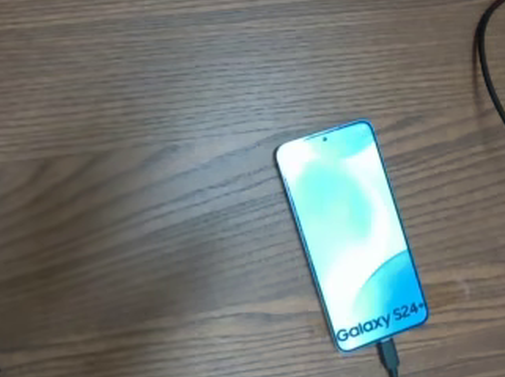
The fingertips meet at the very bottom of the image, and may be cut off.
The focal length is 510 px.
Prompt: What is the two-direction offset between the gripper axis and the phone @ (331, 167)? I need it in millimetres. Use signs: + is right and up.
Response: (61, -73)

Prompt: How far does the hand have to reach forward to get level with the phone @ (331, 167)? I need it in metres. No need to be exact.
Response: 0.27

